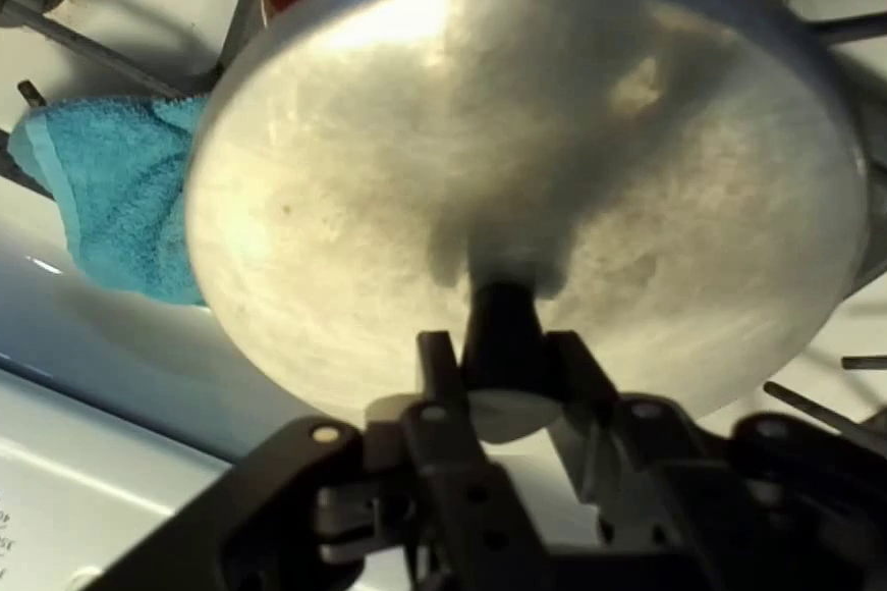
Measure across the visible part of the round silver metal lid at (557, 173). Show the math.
Real size ≈ 13.4 cm
Edge pixels: (187, 179), (868, 169)
Size in pixels = √((868 − 187)² + (179 − 169)²) = 681 px
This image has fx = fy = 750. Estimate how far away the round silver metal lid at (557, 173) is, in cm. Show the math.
Distance from the camera = focal length × real size / size in pixels = 750 × 13.4 / 681 = 14.8 cm
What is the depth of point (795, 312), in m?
0.167
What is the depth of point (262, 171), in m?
0.154
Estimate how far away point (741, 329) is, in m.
0.172
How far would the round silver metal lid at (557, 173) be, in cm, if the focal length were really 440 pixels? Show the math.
Distance from the camera = focal length × real size / size in pixels = 440 × 13.4 / 681 = 8.7 cm
